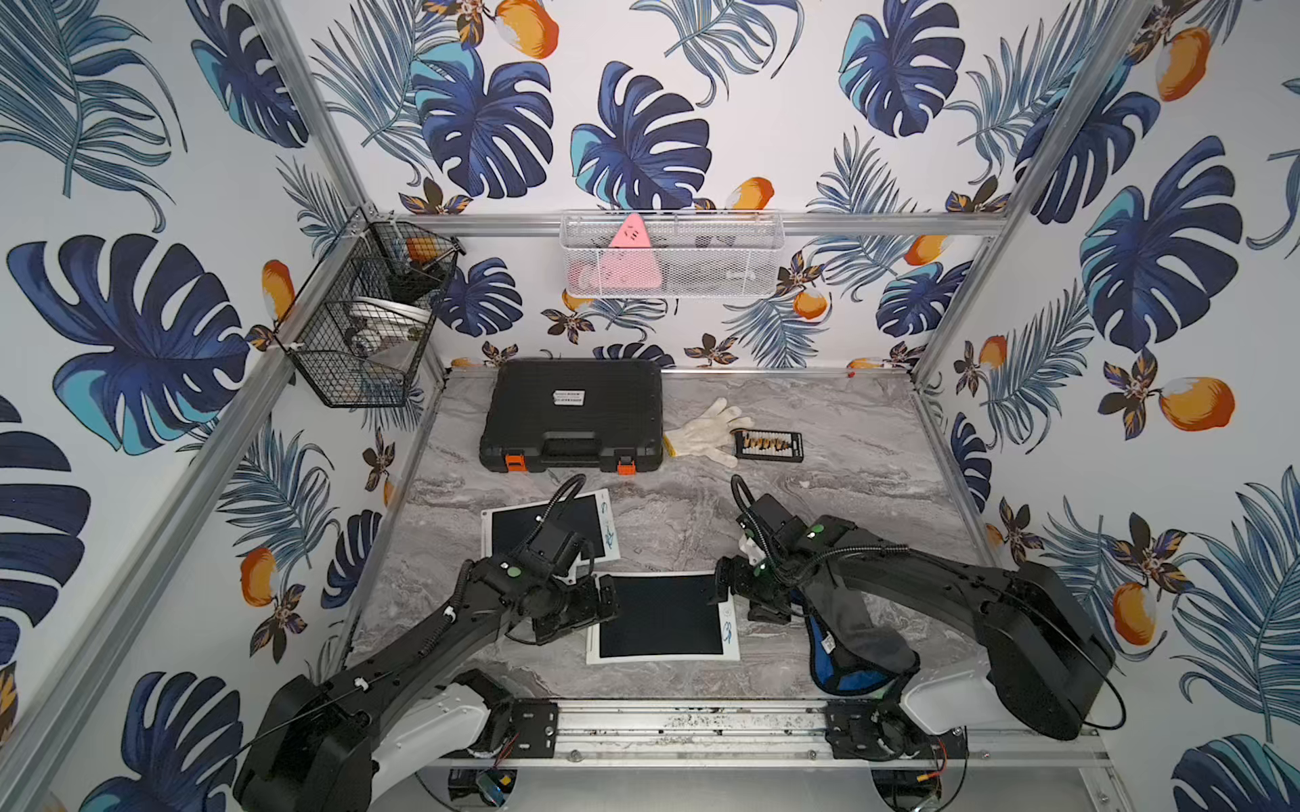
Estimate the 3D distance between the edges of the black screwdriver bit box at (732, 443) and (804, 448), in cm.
15.2
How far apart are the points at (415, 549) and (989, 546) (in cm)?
112.2
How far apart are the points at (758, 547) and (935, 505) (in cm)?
51.1
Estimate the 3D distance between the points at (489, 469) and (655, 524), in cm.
36.3
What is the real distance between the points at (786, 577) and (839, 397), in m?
0.627
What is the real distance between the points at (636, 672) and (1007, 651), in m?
0.548
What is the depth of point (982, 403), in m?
1.047
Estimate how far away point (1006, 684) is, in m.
0.457
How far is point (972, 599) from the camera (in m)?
0.472
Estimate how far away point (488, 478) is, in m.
1.052
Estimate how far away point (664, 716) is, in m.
0.781
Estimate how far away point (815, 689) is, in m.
0.802
